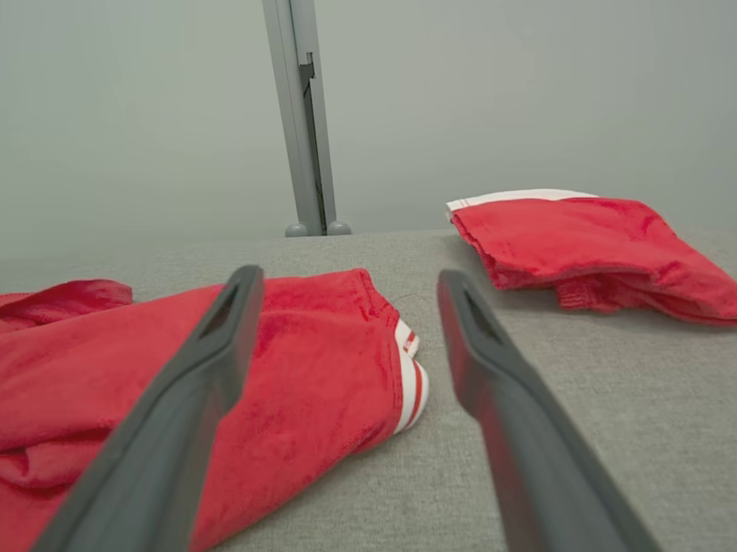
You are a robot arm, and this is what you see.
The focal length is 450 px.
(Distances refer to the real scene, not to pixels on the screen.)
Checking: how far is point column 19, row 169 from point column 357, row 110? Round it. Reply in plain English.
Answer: A straight line from point column 19, row 169 to point column 357, row 110 would be 56 cm long.
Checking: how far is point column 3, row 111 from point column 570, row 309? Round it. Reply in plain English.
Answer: A straight line from point column 3, row 111 to point column 570, row 309 would be 81 cm long.
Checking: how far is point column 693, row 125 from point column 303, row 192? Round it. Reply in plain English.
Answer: A straight line from point column 693, row 125 to point column 303, row 192 would be 57 cm long.
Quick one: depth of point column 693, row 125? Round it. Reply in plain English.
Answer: Measured from the camera, point column 693, row 125 is 61 cm away.
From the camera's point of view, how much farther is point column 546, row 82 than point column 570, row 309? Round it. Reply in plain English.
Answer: The depth of point column 546, row 82 exceeds that of point column 570, row 309 by 30 cm.
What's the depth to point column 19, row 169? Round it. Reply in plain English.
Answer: The camera's distance to point column 19, row 169 comes out to 68 cm.
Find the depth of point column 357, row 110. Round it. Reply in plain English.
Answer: From the lens, point column 357, row 110 is about 62 cm away.
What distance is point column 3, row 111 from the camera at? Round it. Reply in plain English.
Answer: The depth of point column 3, row 111 is 63 cm.
